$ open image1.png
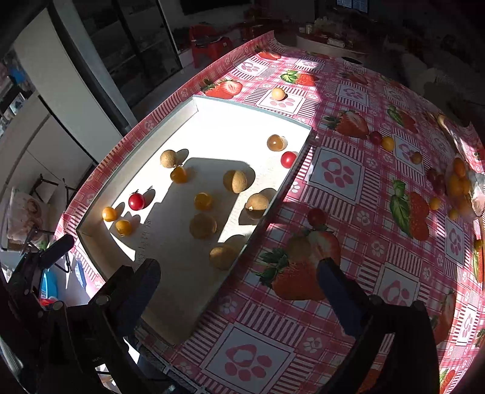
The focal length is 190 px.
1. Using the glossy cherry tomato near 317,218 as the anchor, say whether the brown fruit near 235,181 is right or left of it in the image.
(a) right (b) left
(b)
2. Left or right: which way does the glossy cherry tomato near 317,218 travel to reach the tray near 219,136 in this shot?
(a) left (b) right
(a)
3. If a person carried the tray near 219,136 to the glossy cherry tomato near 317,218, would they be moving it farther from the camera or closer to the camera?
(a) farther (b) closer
(b)
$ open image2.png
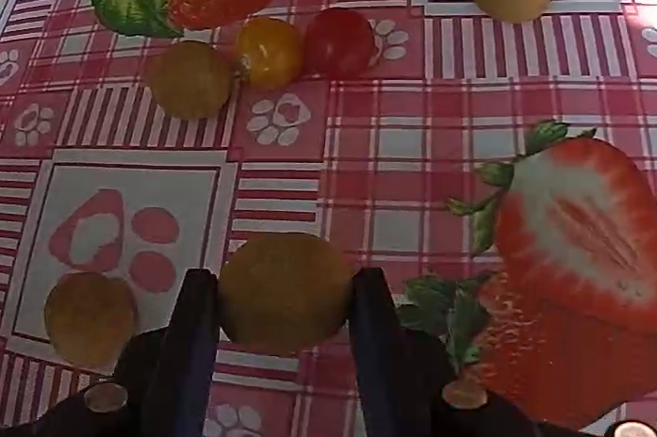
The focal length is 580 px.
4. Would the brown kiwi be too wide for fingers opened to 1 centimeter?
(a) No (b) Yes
(b)
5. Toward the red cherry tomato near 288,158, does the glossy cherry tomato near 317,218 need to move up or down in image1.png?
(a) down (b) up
(b)
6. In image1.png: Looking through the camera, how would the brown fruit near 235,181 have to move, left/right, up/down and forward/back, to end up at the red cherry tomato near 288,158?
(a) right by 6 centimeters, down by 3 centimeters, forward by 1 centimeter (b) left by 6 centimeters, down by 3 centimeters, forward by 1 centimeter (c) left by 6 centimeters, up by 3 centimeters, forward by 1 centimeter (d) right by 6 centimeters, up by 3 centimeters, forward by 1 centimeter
(d)
